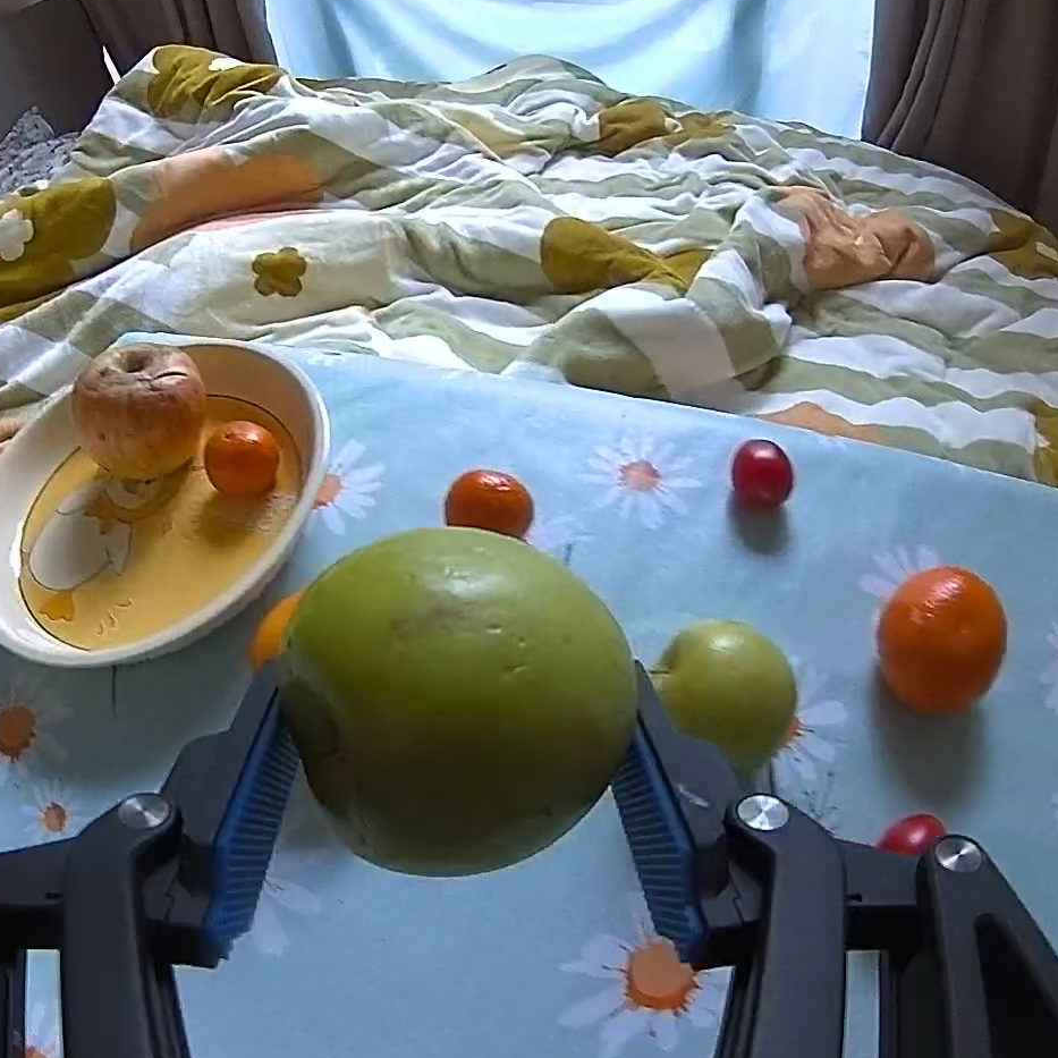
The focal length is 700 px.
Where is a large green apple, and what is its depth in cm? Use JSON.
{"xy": [454, 673], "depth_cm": 8.1}
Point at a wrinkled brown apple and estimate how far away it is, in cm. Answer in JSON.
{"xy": [138, 401], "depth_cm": 29.9}
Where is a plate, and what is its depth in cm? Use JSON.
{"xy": [82, 570], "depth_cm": 31.4}
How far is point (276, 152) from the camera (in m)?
0.83
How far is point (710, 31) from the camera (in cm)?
110.5
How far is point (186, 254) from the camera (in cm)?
76.7
